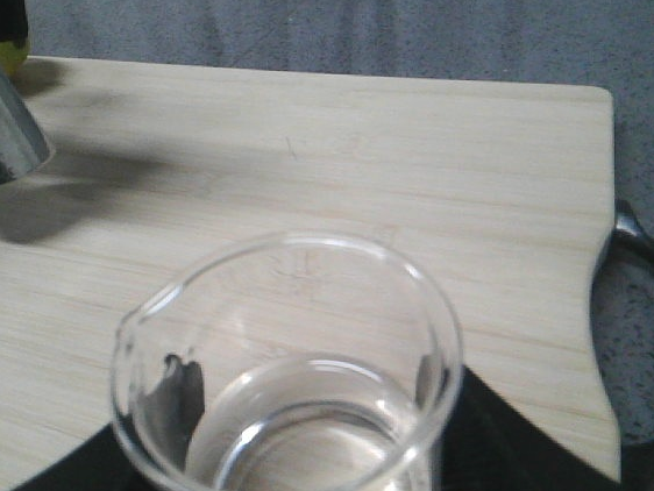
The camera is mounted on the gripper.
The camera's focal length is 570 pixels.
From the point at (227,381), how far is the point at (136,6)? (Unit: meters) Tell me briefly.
The distance of the point at (227,381) from the point at (136,6) is about 0.451 m.

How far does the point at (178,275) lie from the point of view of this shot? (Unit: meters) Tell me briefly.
From the lens, the point at (178,275) is about 0.184 m away.

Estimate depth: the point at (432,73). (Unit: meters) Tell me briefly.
From the lens, the point at (432,73) is about 0.335 m away.

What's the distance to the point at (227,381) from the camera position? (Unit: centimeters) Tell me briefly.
The range from the camera to the point at (227,381) is 14.9 cm.

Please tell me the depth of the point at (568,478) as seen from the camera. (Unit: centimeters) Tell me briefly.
The point at (568,478) lies at roughly 7.4 cm from the camera.

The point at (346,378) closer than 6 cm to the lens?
Nope

